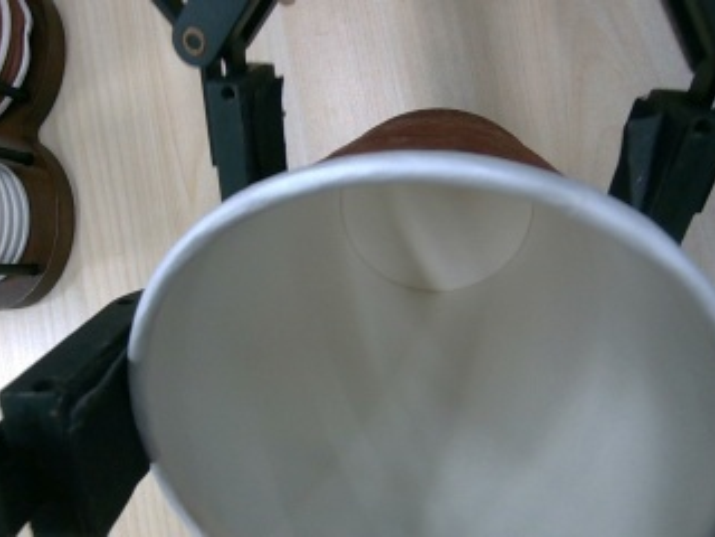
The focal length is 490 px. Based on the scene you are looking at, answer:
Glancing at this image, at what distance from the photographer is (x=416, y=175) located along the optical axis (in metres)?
0.05

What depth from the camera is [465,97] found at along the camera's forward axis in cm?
20.8

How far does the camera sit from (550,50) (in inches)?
7.77

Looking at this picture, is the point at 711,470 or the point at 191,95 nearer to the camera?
the point at 711,470

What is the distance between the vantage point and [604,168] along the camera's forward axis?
0.19 metres

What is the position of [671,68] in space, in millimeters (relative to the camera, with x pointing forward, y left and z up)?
(183, -119, 76)

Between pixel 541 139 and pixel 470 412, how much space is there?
0.13 metres

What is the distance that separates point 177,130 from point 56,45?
0.331 feet

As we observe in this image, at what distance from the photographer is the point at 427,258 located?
0.16 metres

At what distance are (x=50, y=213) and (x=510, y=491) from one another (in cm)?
28.5

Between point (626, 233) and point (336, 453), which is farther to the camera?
point (336, 453)

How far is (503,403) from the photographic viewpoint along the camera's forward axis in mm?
101

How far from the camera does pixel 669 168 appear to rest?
0.292 ft

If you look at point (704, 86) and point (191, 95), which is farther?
point (191, 95)

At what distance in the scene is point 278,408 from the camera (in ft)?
0.30

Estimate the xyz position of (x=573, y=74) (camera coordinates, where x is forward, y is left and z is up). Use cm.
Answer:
(19.4, -8.7, 7.8)

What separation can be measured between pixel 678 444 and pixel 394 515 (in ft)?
0.16
